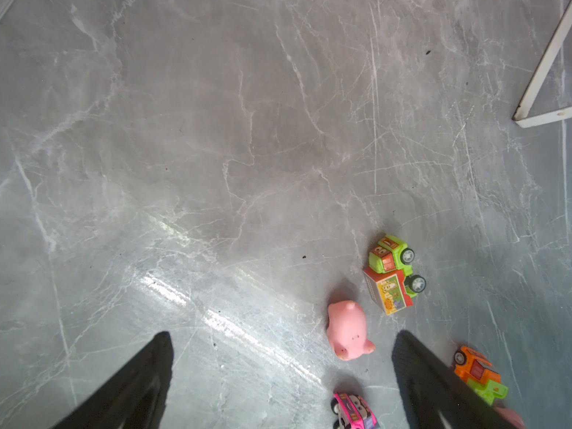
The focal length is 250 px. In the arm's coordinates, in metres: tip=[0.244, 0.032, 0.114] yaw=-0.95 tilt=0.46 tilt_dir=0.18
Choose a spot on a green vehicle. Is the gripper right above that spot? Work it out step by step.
Green vehicle: at (392, 256)
Where the gripper would land: (255, 265)
Error right in the picture ≈ 0.104 m
Error up in the picture ≈ 0.008 m
Picture right, in the arm's axes = (cos(yaw), sin(yaw)) = (cos(-0.95), sin(-0.95)) = (0.582, -0.813)
Picture up, in the arm's axes = (-sin(yaw), cos(yaw)) = (0.813, 0.582)
Move = error right * picture right + error up * picture up = 0.104 * (0.582, -0.813) + 0.008 * (0.813, 0.582) = (0.067, -0.080) m
Goal = tip + move = (0.244, 0.032) + (0.067, -0.080) = (0.311, -0.048) m
Length of the move = sqrt(0.067^2 + (-0.080)^2) = 0.104 m
Lined up (within 0.02 m)? 0.104 >= 0.02, so no
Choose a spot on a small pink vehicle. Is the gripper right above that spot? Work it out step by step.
Small pink vehicle: at (348, 405)
Where the gripper would land: (255, 265)
Error right in the picture ≈ 0.079 m
Error up in the picture ≈ -0.118 m
Picture right, in the arm's axes = (cos(yaw), sin(yaw)) = (cos(-0.95), sin(-0.95)) = (0.582, -0.813)
Picture up, in the arm's axes = (-sin(yaw), cos(yaw)) = (0.813, 0.582)
Move = error right * picture right + error up * picture up = 0.079 * (0.582, -0.813) + (-0.118) * (0.813, 0.582) = (-0.050, -0.133) m
Goal = tip + move = (0.244, 0.032) + (-0.050, -0.133) = (0.194, -0.101) m
Length of the move = sqrt((-0.050)^2 + (-0.133)^2) = 0.142 m
Lined up (within 0.02 m)? 0.142 >= 0.02, so no
